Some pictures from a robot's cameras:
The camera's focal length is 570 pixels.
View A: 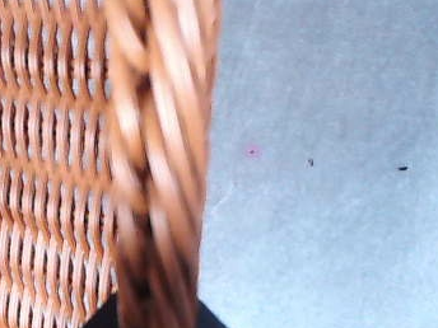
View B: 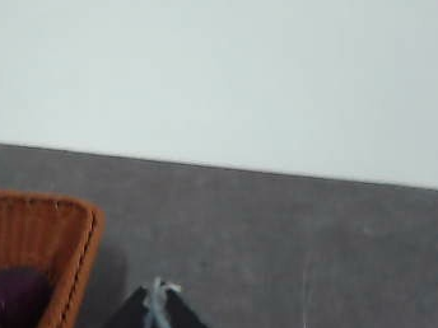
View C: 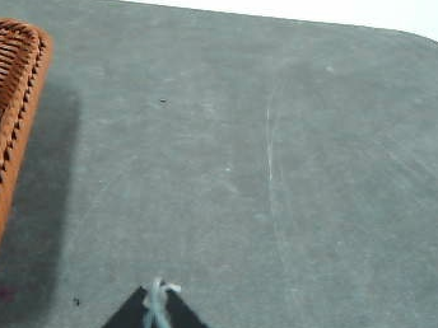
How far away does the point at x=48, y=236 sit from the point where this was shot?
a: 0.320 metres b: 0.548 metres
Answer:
a: 0.320 metres
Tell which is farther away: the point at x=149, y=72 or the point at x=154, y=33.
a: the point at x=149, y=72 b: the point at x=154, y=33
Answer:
b: the point at x=154, y=33
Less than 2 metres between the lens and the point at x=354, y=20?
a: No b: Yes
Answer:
b: Yes
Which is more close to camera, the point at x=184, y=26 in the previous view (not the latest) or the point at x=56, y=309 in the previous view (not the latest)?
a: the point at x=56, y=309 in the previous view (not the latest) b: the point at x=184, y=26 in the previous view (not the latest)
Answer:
a: the point at x=56, y=309 in the previous view (not the latest)
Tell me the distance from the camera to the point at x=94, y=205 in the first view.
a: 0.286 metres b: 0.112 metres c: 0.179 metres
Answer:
c: 0.179 metres
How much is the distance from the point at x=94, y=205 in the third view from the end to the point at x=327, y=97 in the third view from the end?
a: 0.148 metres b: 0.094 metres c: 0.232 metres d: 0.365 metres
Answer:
c: 0.232 metres
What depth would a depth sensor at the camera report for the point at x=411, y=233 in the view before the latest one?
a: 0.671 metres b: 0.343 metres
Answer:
a: 0.671 metres
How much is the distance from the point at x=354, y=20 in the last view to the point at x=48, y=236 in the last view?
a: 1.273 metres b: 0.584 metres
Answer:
b: 0.584 metres
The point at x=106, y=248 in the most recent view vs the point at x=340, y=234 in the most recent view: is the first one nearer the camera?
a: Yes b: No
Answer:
a: Yes
